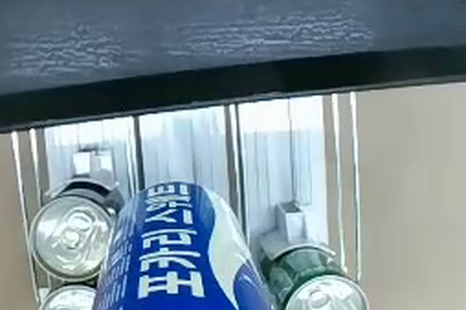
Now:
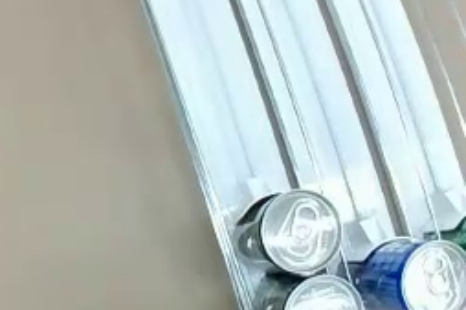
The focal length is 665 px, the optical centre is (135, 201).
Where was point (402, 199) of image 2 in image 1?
[246, 200]
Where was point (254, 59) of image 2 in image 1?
hidden
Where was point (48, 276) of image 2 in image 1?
out of view
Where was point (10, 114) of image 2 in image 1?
out of view
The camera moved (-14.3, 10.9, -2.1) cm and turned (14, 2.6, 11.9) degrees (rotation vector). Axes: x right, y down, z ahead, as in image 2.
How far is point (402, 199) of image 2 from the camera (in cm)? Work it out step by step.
Same point in image 1: (246, 200)
Lens distortion: too large to triangulate
Depth by eye ≈ 51.6 cm
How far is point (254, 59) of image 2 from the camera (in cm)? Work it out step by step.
Same point in image 1: hidden, so can't triangulate
Depth by eye ≈ 52.8 cm
